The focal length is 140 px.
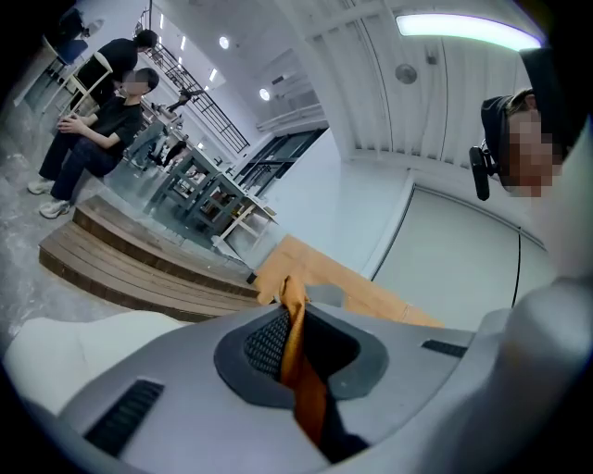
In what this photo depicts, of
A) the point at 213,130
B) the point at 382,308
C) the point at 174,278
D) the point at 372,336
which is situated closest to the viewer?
the point at 372,336

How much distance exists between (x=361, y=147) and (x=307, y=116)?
365.4 cm

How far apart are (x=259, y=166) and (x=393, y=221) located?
4690 millimetres

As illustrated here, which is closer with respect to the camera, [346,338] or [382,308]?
[346,338]

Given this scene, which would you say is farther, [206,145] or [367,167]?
[206,145]

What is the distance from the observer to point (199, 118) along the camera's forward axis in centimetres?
400.6

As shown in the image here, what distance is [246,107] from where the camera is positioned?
4.914 metres

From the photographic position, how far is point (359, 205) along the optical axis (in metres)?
1.696

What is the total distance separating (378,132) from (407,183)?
2.828ft

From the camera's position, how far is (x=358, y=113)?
152.0 cm

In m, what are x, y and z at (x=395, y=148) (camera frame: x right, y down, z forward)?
(1.494, -1.289, 1.643)

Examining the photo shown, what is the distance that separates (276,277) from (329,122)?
2300 mm

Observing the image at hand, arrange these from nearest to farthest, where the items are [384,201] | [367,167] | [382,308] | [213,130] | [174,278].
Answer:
[174,278] → [382,308] → [384,201] → [367,167] → [213,130]

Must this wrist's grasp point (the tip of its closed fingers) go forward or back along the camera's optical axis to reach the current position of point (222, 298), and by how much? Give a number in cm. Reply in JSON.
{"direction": "forward", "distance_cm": 95.4}

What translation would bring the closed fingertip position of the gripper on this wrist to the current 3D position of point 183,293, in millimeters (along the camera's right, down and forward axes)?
(-763, 352, 651)

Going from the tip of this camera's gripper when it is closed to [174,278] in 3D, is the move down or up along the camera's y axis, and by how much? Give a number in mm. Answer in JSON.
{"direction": "down", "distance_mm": 266}

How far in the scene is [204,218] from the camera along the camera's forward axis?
150.2 centimetres

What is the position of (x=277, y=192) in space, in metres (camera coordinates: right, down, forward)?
(-0.351, -0.836, 2.681)

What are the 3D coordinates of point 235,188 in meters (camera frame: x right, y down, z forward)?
(-0.728, -0.565, 1.595)

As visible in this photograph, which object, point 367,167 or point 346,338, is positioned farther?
point 367,167

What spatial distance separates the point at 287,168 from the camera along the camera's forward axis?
3.724 metres

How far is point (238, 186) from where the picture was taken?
1618 millimetres

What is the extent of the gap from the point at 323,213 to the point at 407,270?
4.083 feet

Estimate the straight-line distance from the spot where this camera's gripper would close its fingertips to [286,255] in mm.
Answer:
1619

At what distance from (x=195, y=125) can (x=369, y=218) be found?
7073mm

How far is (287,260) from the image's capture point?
5.483 ft

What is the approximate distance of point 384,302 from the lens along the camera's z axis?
1.042 m
